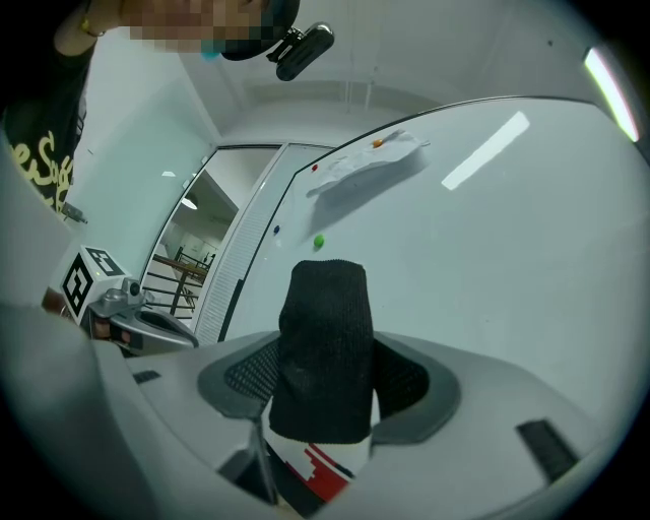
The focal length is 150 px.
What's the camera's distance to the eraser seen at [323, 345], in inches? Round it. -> 3 in
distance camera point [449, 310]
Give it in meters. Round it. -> 0.12 m
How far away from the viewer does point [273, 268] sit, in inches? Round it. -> 15 in
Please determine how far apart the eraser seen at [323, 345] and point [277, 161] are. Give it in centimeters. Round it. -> 131 cm
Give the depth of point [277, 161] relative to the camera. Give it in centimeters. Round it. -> 106 cm
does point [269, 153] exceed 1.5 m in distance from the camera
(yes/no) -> no
